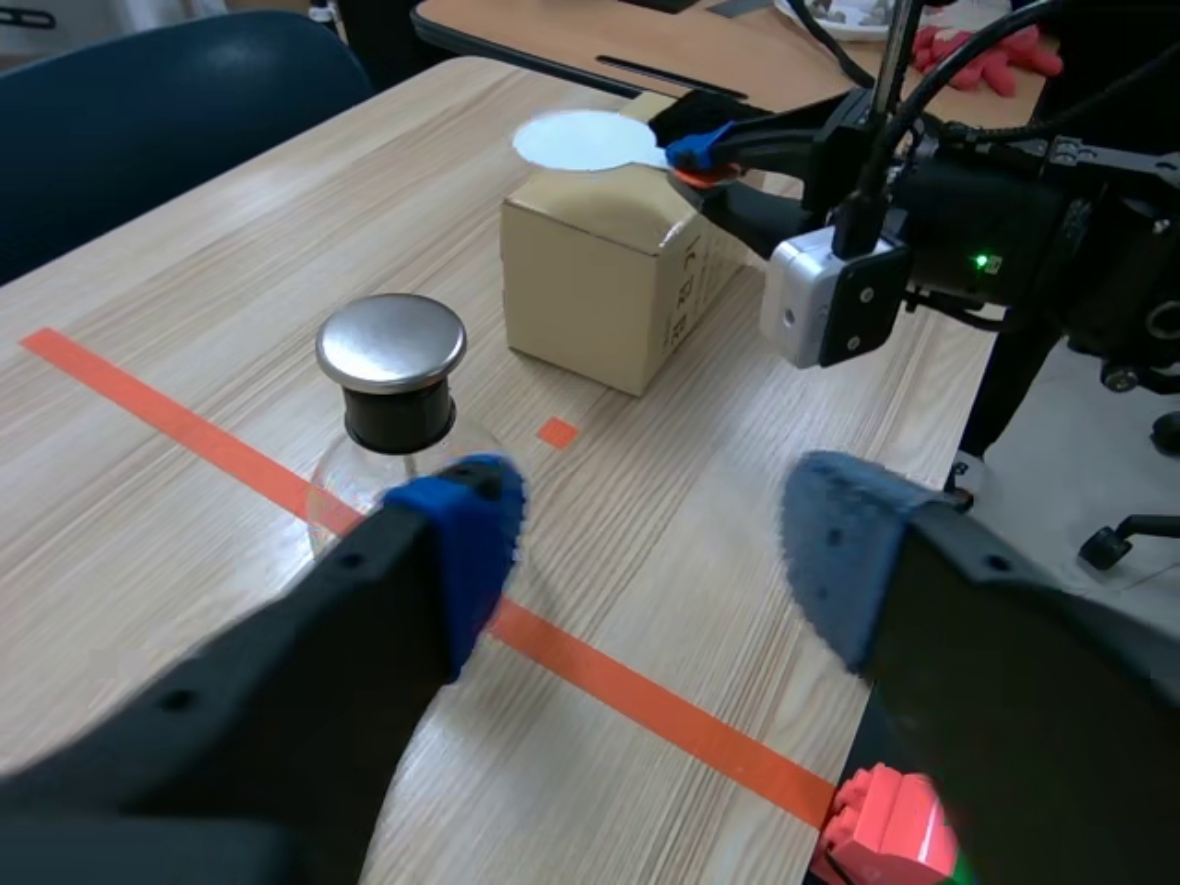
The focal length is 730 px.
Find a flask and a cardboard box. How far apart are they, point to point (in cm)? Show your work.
Flask: at (391, 349), depth ≈ 23.9 cm
Cardboard box: at (616, 268), depth ≈ 38.6 cm
Offset across the image ≈ 10.2 cm
Depth offset = 38.6 − 23.9 = 14.7 cm
Straight-line distance = √(offset across the image² + depth offset²) = √(10.2² + 14.7²) = 17.9 cm
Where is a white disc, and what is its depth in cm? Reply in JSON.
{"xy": [566, 139], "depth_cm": 36.0}
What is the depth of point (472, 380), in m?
0.447
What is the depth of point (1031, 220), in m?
0.258
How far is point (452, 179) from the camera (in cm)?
59.5
